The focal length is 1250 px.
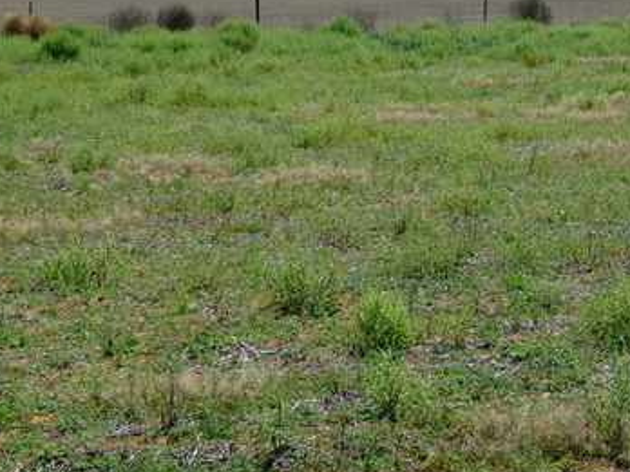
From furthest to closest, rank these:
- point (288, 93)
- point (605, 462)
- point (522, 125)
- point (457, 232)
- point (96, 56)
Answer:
point (96, 56)
point (288, 93)
point (522, 125)
point (457, 232)
point (605, 462)

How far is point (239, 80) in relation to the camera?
24.8 metres

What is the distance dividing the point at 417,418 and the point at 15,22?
2837cm

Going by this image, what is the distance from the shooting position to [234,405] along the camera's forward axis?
7179 mm

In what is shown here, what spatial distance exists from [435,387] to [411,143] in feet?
31.4

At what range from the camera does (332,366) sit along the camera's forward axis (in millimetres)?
7963

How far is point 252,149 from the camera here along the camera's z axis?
16.0 m

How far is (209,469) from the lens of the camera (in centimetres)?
633

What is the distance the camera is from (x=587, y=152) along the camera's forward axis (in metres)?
15.6

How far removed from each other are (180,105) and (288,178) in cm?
726

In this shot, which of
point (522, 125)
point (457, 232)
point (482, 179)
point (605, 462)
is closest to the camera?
point (605, 462)

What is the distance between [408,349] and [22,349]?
8.52ft

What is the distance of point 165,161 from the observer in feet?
50.6

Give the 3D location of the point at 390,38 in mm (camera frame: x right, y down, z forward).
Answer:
(1911, -5038, 31929)

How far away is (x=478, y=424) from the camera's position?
6.80 meters

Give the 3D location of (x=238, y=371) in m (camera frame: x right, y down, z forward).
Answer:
(-0.48, 0.84, 7.74)

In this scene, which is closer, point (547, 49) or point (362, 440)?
point (362, 440)

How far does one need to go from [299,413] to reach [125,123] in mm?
12479

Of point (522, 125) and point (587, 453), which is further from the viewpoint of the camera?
point (522, 125)

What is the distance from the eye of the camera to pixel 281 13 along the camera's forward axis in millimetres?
60913

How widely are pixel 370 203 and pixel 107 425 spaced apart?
21.7 feet

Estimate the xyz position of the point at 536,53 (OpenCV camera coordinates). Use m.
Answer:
(4.82, -3.99, 27.49)

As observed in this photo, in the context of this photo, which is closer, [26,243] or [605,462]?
[605,462]
